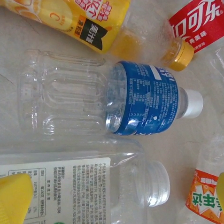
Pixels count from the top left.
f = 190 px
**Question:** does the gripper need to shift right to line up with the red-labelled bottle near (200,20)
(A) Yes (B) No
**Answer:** A

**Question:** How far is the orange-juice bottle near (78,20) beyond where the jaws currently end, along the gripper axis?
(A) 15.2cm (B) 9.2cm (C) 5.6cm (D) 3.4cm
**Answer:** B

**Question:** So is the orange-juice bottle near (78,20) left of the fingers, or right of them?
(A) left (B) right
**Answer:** A

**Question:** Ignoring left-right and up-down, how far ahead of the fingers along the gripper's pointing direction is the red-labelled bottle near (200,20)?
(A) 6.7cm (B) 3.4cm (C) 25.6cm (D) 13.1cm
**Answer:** D

